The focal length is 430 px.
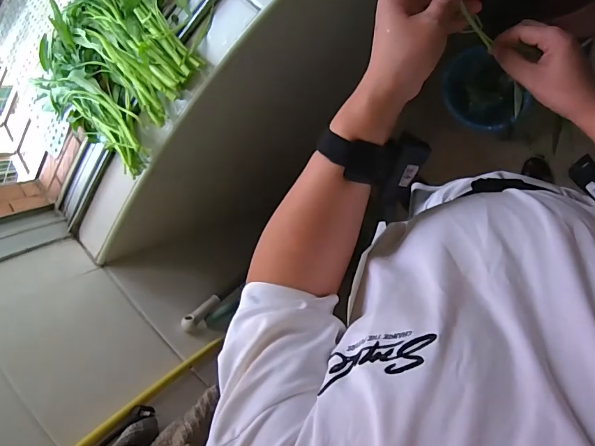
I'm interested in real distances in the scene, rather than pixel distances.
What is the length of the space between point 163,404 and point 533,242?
1.742ft

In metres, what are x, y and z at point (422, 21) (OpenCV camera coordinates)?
(0.092, -0.170, 0.315)

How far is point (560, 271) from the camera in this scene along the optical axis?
25.0 centimetres

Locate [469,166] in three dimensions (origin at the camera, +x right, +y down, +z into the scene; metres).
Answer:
(0.519, -0.185, 1.234)

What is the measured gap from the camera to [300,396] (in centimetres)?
26.3

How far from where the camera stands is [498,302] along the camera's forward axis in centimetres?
25.0

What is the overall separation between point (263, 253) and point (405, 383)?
19.6 cm

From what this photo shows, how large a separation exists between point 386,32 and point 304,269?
21.1 centimetres

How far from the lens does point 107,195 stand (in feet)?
2.194

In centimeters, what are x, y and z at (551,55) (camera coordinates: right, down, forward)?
(21.7, -16.3, 31.8)

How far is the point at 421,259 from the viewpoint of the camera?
31.9 centimetres

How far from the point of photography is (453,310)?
250mm

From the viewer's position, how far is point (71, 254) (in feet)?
2.252

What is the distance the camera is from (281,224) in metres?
0.371

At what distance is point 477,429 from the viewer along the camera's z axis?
182mm
